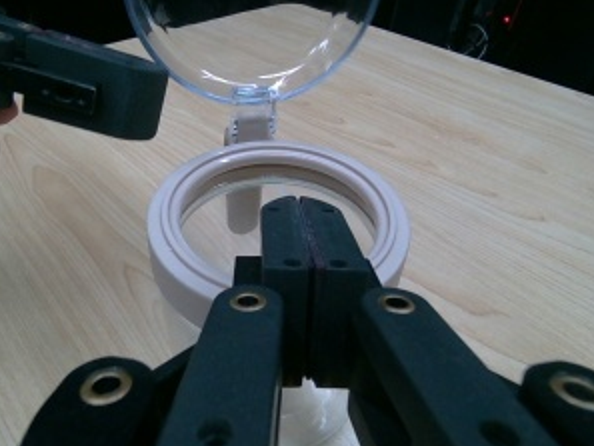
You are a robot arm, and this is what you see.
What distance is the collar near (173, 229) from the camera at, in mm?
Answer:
about 122 millimetres
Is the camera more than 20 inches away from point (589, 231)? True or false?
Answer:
false
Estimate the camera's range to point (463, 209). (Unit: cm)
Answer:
about 29.4 centimetres
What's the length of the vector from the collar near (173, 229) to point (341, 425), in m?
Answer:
about 0.110 metres
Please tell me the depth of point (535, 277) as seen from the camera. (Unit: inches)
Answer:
about 9.9 inches
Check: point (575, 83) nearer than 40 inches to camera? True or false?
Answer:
false
